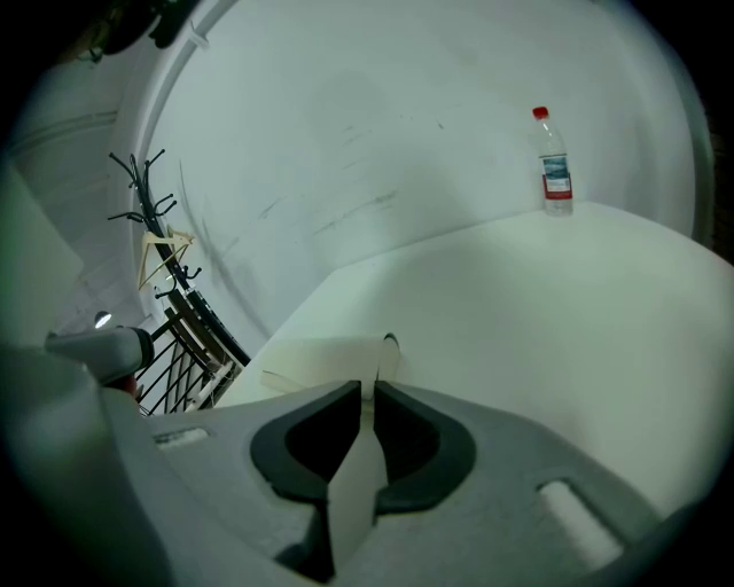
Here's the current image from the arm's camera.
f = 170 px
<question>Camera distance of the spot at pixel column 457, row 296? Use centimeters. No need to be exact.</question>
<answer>21 cm</answer>
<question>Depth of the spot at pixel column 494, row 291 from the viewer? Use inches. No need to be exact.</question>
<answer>7 in</answer>
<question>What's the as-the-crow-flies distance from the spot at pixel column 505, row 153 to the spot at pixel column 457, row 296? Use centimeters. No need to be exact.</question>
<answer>39 cm</answer>
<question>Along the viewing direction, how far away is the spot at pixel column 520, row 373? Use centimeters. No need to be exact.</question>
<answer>11 cm</answer>
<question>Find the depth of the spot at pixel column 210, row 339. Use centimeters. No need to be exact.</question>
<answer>181 cm</answer>
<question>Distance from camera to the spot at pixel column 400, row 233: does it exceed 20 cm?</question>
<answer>yes</answer>
